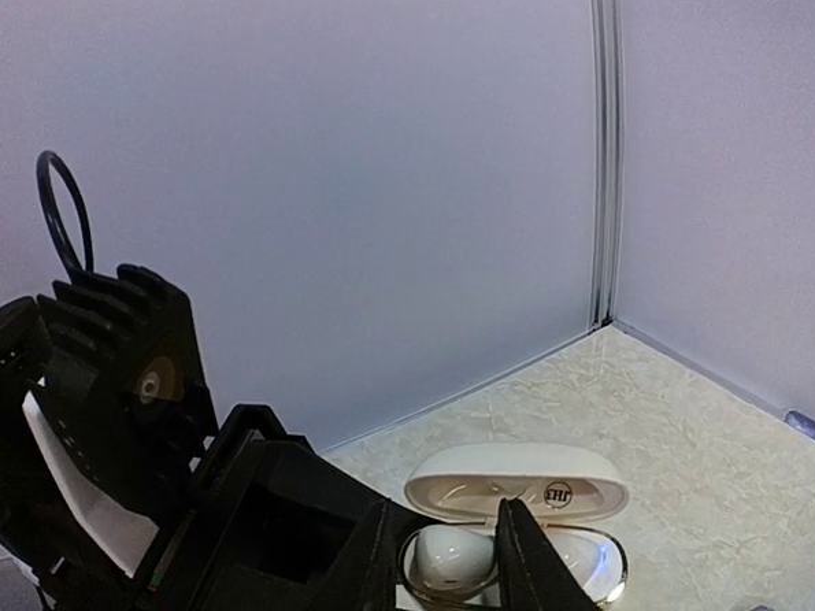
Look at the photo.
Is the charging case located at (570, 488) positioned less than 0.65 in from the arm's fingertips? No.
